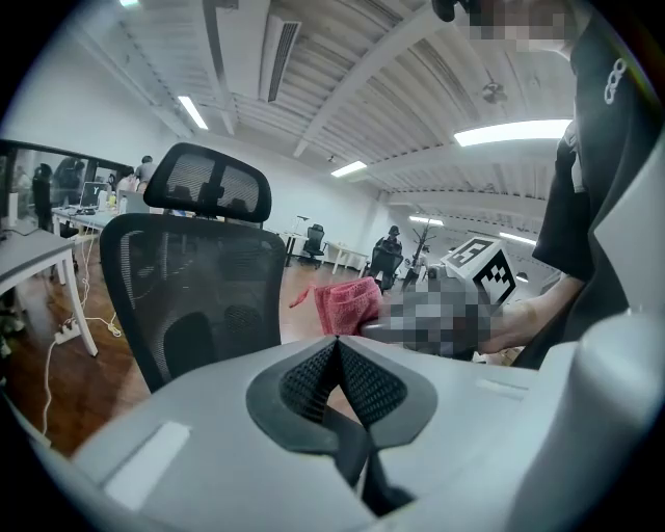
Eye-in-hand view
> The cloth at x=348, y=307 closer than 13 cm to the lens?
nope
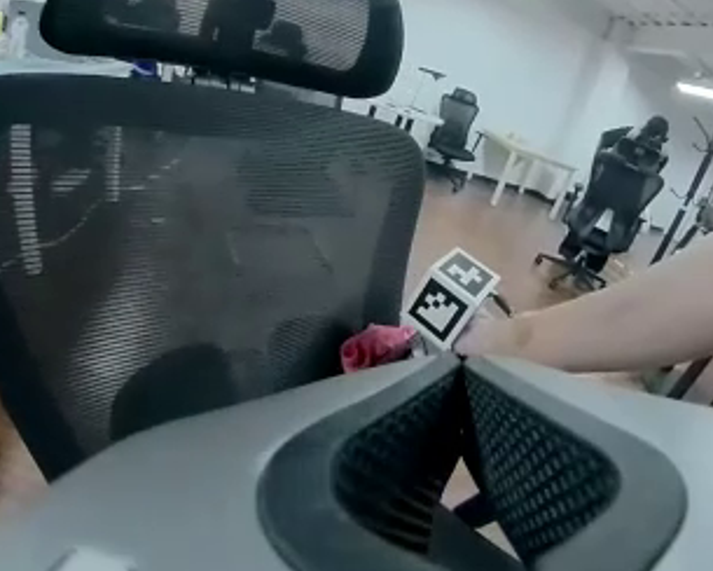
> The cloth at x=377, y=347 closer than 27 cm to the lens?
nope
